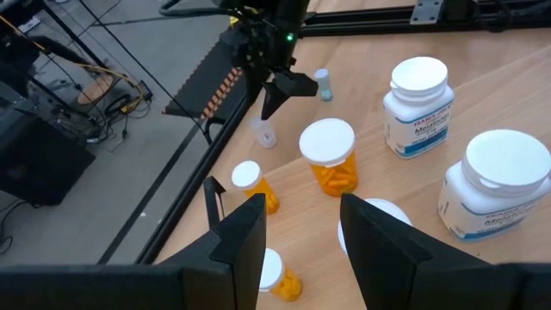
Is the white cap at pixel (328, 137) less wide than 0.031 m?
no

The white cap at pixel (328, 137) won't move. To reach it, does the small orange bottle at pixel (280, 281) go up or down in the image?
up

